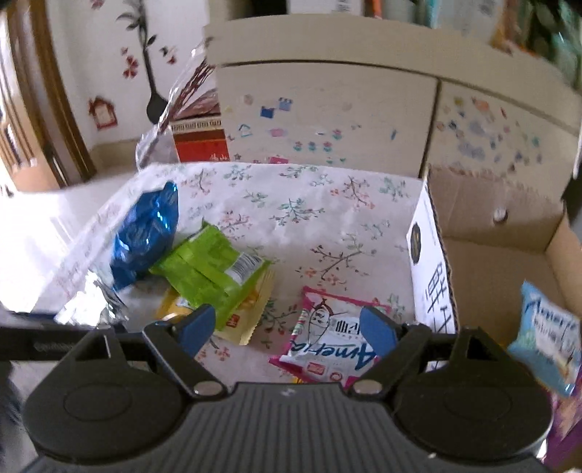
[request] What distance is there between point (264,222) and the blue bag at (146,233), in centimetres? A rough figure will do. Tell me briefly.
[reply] Roughly 12 cm in a straight line.
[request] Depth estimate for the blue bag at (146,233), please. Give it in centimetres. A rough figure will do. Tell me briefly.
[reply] Depth: 19 cm.
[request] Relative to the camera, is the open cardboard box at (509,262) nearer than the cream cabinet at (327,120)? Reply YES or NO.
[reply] YES
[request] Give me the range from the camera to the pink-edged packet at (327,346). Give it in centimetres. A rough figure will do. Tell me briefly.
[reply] 16 cm or so.
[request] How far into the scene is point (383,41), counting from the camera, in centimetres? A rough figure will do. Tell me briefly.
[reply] Point (383,41) sits about 21 cm away.
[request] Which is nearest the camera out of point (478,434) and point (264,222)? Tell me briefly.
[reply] Point (478,434) is closer to the camera.
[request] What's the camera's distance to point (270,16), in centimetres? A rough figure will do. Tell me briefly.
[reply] Looks like 21 cm.
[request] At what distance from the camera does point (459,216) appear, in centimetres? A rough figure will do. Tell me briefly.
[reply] The camera is 21 cm from point (459,216).
